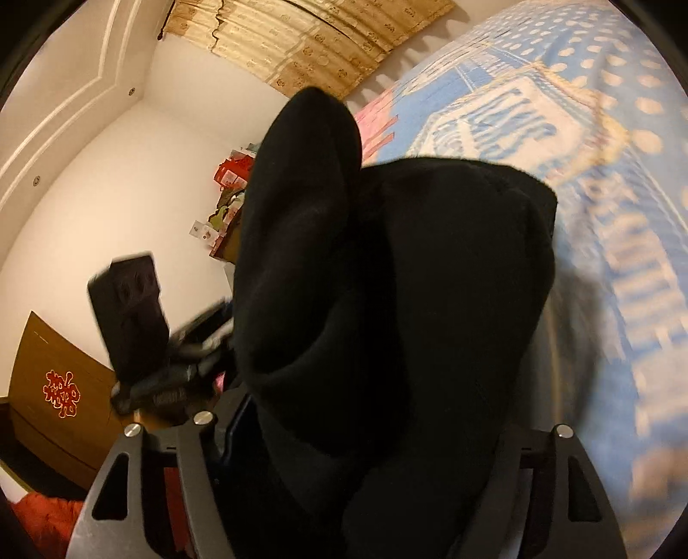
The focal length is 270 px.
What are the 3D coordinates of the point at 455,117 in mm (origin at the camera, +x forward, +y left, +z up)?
(307, -167, 264)

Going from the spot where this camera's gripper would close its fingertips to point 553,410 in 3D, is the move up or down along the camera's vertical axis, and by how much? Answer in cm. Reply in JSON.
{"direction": "down", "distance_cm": 2.2}

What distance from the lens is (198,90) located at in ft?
5.288

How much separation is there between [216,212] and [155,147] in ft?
3.461

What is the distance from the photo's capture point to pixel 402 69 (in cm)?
130.3

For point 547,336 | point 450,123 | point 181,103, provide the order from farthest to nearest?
point 181,103
point 450,123
point 547,336

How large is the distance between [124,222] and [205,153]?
1012 mm

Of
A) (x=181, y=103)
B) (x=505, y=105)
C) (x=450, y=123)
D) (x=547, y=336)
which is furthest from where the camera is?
(x=181, y=103)

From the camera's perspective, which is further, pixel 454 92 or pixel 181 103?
pixel 181 103

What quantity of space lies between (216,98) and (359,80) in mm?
1331

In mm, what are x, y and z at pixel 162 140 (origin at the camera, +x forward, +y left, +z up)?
(1732, 1718, 1438)

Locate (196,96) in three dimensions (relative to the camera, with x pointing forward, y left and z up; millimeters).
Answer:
(1666, 1396, 1856)

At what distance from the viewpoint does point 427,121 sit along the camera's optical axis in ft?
1.243

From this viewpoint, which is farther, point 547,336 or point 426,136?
point 426,136

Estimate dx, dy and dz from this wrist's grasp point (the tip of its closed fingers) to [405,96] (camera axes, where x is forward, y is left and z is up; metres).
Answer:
(0.465, -0.177, 0.605)

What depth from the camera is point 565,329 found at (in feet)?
0.336

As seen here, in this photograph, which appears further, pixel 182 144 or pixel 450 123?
pixel 182 144

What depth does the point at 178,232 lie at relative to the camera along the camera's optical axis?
5.824 feet

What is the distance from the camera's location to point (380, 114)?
702 millimetres

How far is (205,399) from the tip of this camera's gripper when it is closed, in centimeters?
8.7

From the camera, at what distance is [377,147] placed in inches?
20.46

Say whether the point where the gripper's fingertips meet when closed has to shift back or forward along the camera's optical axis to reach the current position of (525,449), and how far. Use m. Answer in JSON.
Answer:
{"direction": "back", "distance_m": 0.072}

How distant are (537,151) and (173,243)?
2.205 m

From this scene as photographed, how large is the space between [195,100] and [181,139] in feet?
1.383

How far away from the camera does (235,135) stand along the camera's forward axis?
2.065m

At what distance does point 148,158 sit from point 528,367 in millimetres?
2712

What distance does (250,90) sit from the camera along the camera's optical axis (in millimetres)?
1647
